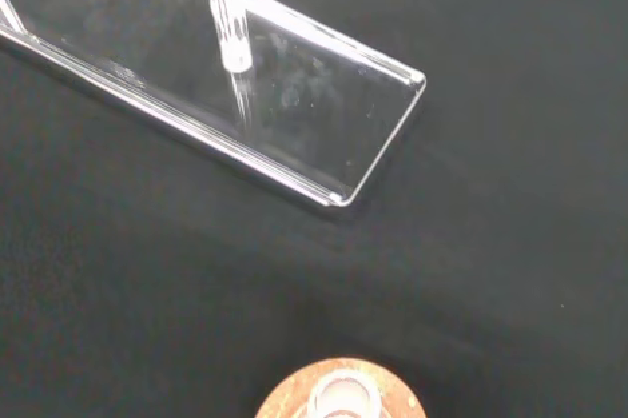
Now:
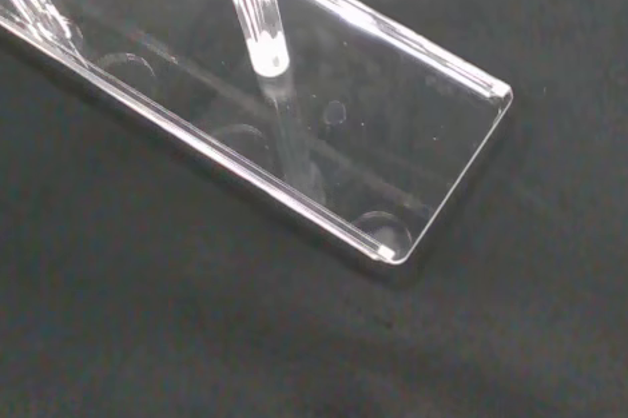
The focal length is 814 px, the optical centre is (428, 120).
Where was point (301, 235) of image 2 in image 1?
[267, 189]
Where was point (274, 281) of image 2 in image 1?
[247, 222]
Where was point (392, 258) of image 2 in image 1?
[340, 200]
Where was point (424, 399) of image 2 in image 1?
[367, 301]
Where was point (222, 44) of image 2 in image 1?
[196, 50]
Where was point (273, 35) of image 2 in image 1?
[239, 38]
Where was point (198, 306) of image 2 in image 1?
[188, 243]
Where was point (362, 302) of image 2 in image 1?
[317, 235]
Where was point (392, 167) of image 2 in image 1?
[335, 136]
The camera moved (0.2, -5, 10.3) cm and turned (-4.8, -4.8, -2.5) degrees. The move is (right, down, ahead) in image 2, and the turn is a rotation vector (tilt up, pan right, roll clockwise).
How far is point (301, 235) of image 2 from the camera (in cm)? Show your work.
Same point in image 1: (267, 189)
Lens distortion: small
With the camera's turn undone = (267, 189) rotated by (4.8, 4.8, 2.5) degrees = (336, 115)
Parallax in y = 115 − 235 = -120 px
Pixels from centre = 115 − 120 = -5 px
Depth = (focal length × move down − pixels from centre × move ahead) ÷ parallax = (814 × (-5) − (-5) × 10.3) ÷ (-120) = (-4070 − (-51.5)) ÷ (-120) = -4018.5 ÷ (-120) = 33.5 cm
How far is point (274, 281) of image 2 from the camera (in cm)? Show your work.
Same point in image 1: (247, 222)
Lens distortion: small
With the camera's turn undone = (247, 222) rotated by (4.8, 4.8, 2.5) degrees = (316, 146)
Parallax in y = 146 − 281 = -135 px
Pixels from centre = 146 − 120 = 26 px
Depth = (focal length × move down − pixels from centre × move ahead) ÷ parallax = (814 × (-5) − 26 × 10.3) ÷ (-135) = (-4070 − 267.8) ÷ (-135) = -4337.8 ÷ (-135) = 32.1 cm
